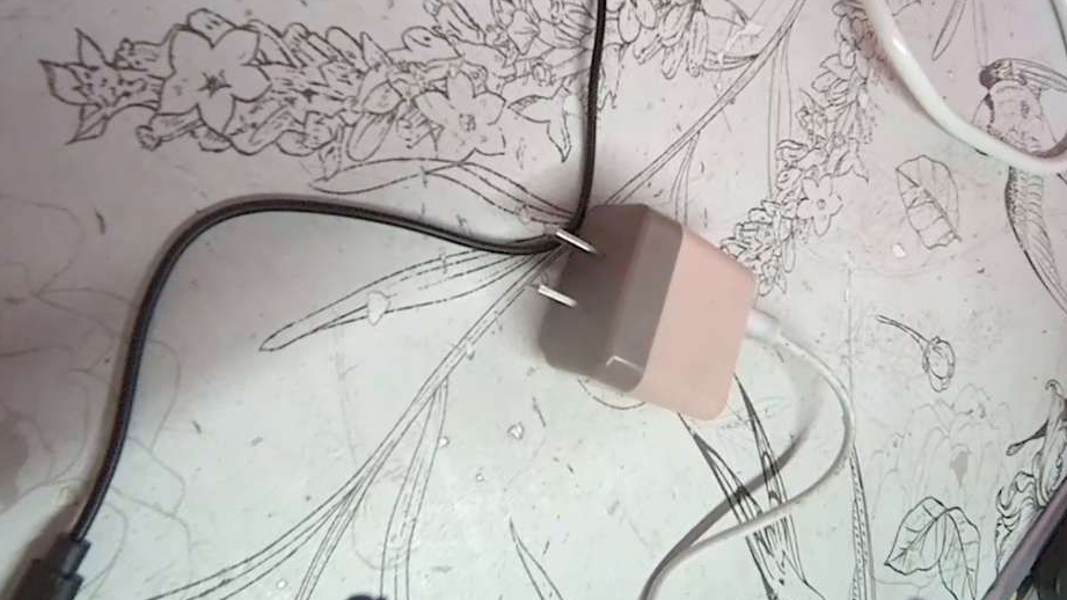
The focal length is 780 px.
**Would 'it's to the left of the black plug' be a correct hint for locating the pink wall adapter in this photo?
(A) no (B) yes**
(A) no

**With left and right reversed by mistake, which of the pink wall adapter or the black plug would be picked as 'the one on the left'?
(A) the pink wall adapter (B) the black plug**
(A) the pink wall adapter

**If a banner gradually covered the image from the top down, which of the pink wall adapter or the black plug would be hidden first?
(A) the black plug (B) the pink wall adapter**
(B) the pink wall adapter

